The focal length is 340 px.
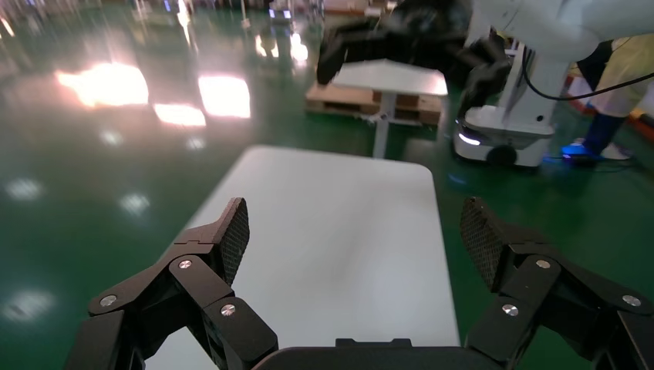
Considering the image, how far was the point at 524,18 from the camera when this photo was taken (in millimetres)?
474

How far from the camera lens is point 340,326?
0.562 m

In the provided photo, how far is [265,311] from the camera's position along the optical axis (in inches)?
22.32

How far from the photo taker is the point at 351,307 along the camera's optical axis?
1.938 ft

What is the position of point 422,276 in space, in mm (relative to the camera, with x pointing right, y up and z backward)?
(187, -173, -665)

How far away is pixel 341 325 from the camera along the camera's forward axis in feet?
1.844

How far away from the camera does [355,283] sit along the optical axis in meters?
0.632

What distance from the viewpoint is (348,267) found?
661 millimetres

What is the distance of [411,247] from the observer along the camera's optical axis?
0.727m

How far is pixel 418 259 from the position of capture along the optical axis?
70.2 cm
